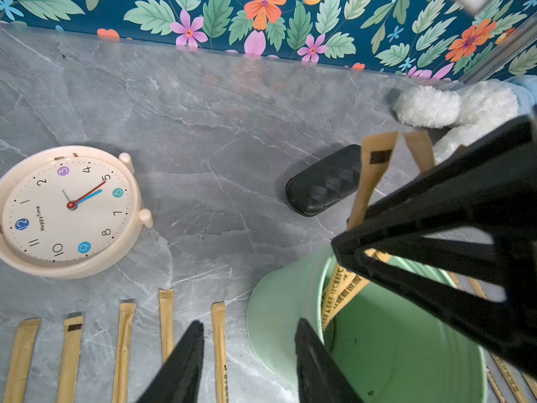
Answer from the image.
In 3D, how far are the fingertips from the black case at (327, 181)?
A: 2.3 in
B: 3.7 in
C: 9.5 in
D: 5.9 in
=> C: 9.5 in
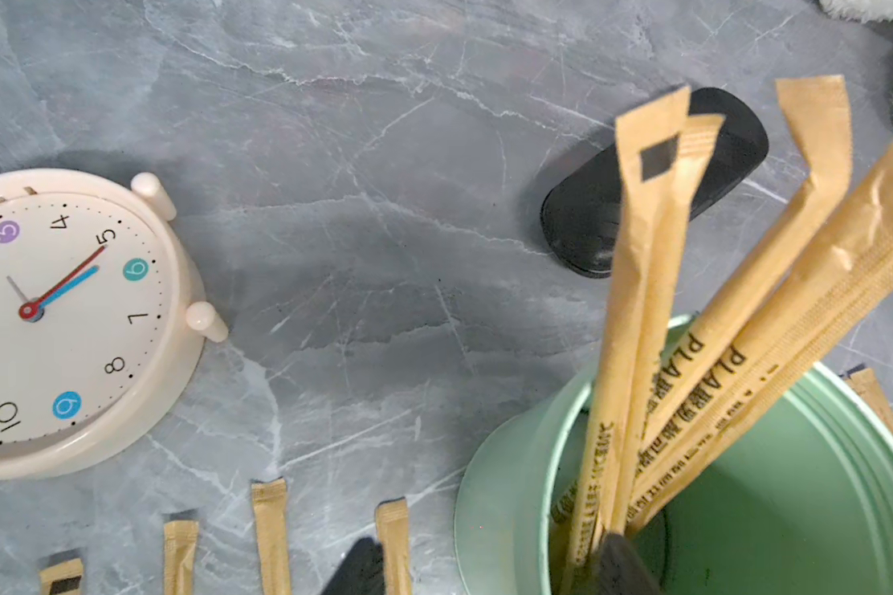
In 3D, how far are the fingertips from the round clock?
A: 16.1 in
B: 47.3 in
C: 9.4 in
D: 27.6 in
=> C: 9.4 in
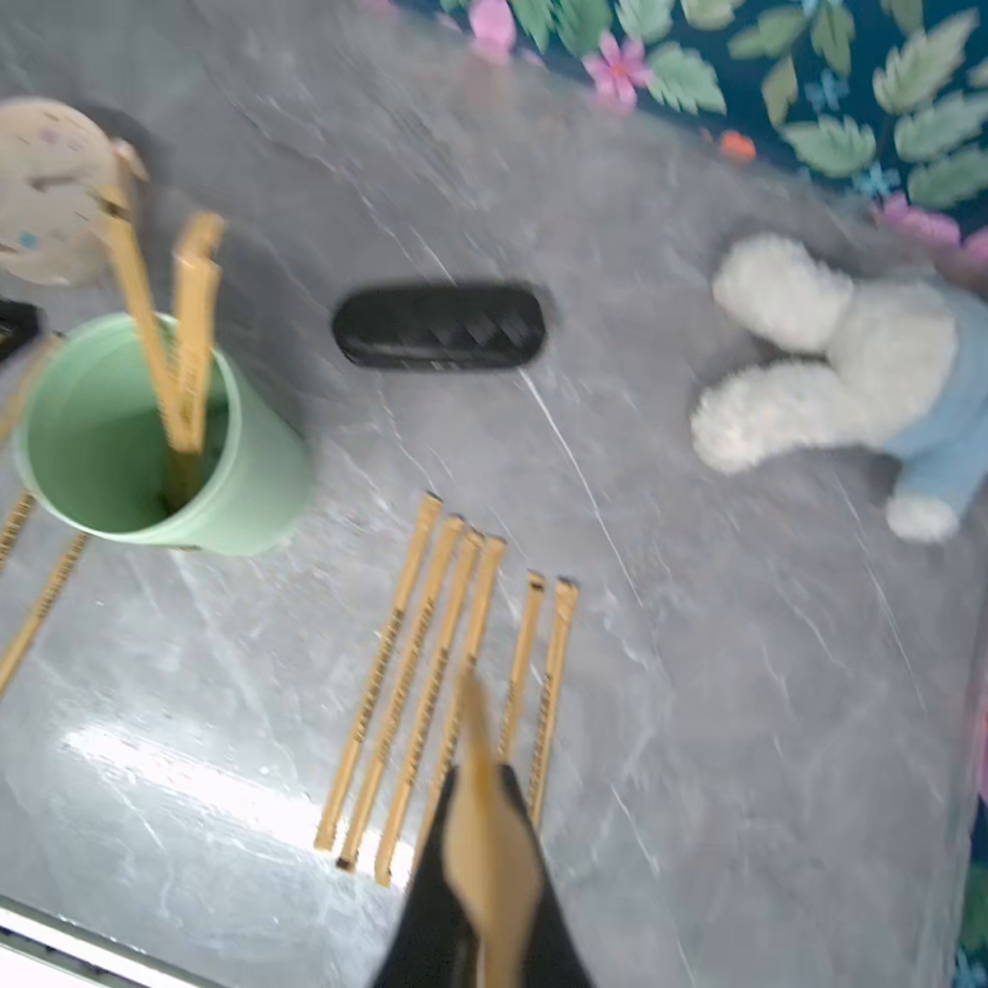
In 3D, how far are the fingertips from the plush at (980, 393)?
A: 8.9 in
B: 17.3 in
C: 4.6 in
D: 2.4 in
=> B: 17.3 in
